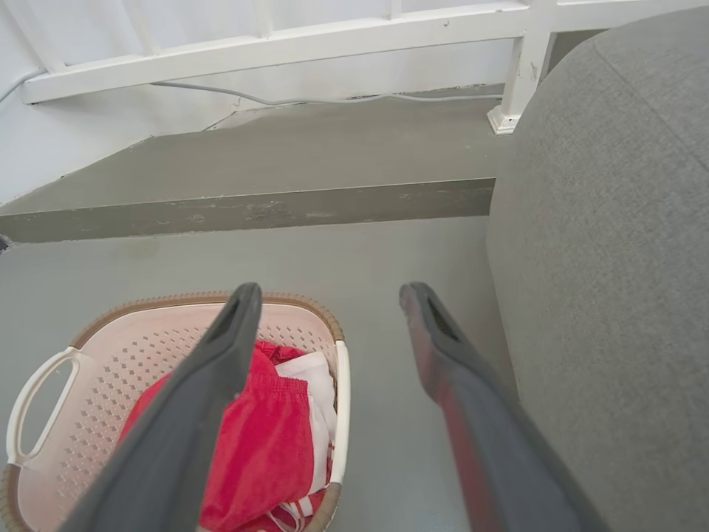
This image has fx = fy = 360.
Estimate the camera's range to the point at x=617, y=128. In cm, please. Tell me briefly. About 21.7 cm from the camera.
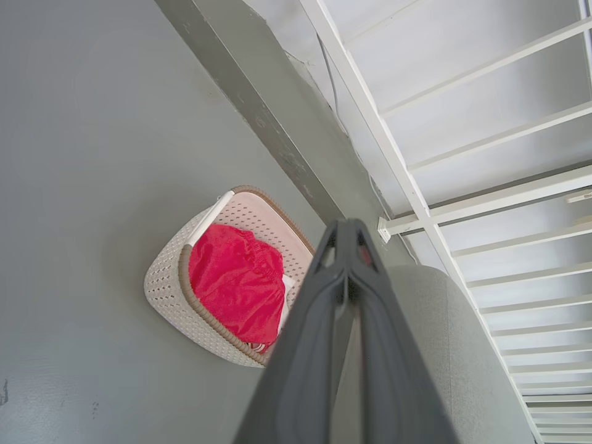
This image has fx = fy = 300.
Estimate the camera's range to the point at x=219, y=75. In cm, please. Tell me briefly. About 68.2 cm from the camera.
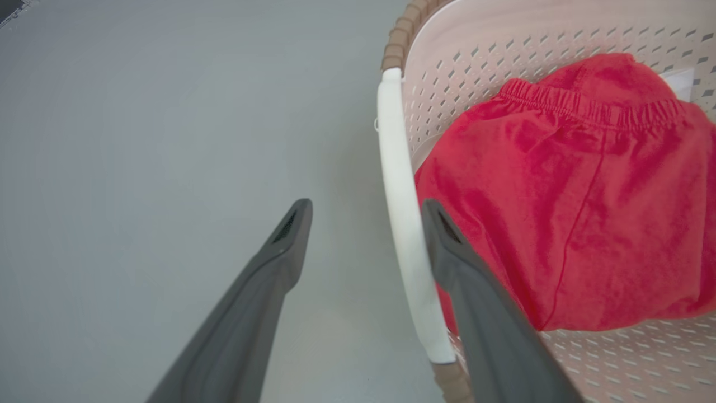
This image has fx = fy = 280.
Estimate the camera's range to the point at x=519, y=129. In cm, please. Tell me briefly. About 16.4 cm from the camera.
